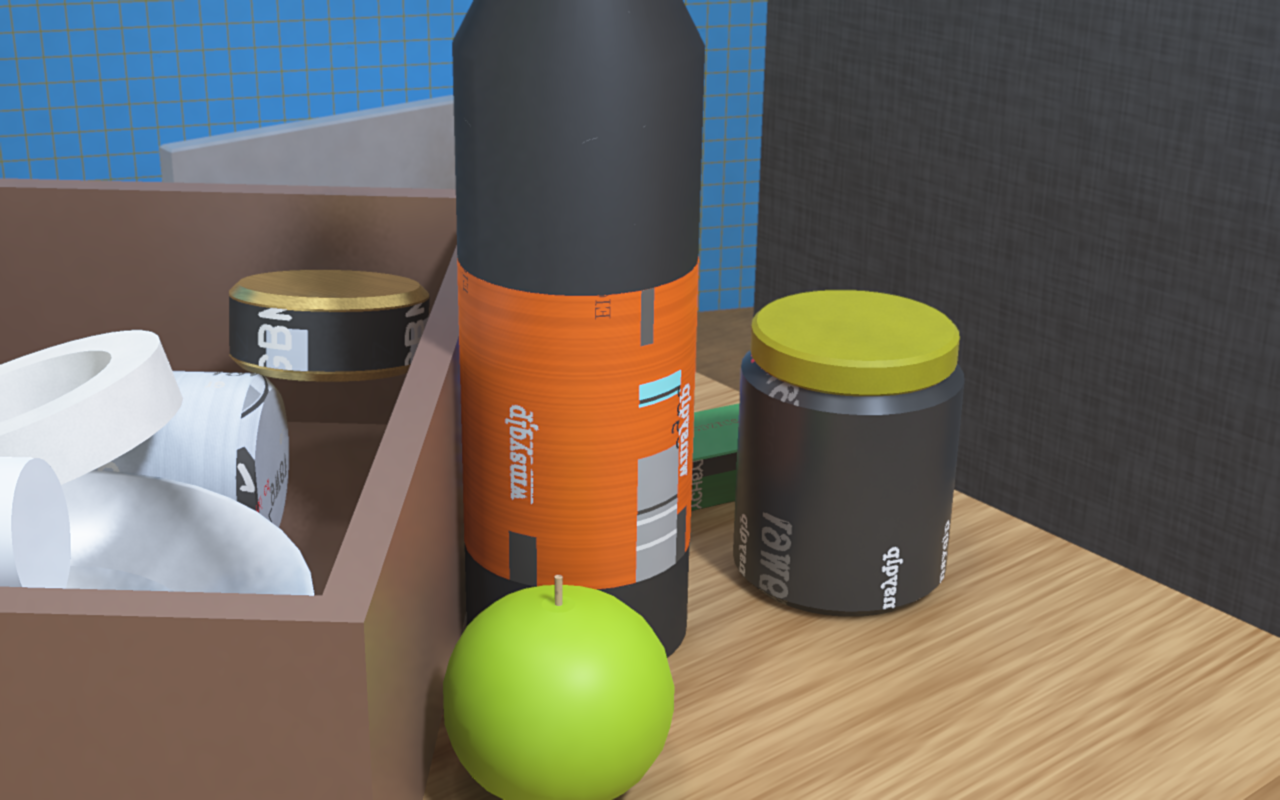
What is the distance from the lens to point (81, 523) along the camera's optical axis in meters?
0.672

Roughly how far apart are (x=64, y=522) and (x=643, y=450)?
0.200 m

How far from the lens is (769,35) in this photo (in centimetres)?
132.1

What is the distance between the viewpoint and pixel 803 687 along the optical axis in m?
0.672

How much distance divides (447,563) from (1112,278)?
0.624 meters

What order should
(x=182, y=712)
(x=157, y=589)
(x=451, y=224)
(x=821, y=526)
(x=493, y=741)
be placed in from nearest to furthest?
1. (x=182, y=712)
2. (x=493, y=741)
3. (x=157, y=589)
4. (x=821, y=526)
5. (x=451, y=224)

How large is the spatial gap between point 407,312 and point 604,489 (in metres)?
0.152

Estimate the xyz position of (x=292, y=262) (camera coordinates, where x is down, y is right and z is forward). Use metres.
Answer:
(-0.065, -0.165, 0.846)

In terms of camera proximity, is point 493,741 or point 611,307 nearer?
point 493,741

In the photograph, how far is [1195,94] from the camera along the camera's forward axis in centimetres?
105.7

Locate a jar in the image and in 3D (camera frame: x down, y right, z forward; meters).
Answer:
[847, 451], at (0.020, 0.080, 0.685)

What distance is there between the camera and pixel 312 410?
87.7 centimetres

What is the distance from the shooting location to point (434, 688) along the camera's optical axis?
2.055 feet

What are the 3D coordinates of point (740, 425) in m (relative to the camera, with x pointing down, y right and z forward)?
(0.010, 0.041, 0.723)

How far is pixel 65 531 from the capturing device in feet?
1.873

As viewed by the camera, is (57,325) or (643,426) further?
(57,325)

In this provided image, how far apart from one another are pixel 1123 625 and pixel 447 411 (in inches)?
11.34

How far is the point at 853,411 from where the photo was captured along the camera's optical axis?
0.679 m
